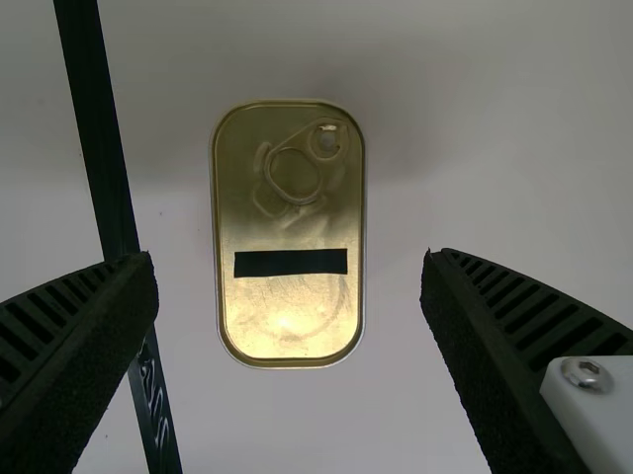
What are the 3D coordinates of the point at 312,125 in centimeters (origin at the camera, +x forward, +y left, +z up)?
(13.8, 0.2, 3.9)

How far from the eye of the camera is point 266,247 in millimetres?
147

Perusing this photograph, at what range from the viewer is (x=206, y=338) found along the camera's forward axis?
20.0 cm

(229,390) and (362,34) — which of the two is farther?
(229,390)

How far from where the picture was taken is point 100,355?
0.082 m

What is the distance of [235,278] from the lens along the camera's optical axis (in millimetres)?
148

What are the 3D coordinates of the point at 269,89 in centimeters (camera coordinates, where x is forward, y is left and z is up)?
(17.9, 2.2, 6.8)

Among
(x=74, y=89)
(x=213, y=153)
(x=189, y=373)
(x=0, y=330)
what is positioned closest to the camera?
(x=0, y=330)

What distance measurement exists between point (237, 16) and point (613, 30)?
175 mm

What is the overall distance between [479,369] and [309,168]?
9.0 cm

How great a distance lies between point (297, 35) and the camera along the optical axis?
175mm

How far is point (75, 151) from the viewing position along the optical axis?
0.180 meters

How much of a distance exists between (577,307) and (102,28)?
206mm

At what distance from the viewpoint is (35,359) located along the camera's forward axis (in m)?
0.069

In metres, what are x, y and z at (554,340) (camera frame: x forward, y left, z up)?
(0.073, -0.045, -0.020)

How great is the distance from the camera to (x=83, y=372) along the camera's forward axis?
0.075m

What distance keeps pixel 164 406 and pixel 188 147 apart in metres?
0.137

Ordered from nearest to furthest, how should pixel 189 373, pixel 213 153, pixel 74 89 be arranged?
pixel 213 153 < pixel 74 89 < pixel 189 373

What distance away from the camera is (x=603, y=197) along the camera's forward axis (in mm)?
195

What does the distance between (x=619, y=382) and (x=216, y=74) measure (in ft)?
0.586

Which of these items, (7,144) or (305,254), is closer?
(305,254)

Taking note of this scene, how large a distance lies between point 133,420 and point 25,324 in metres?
0.154
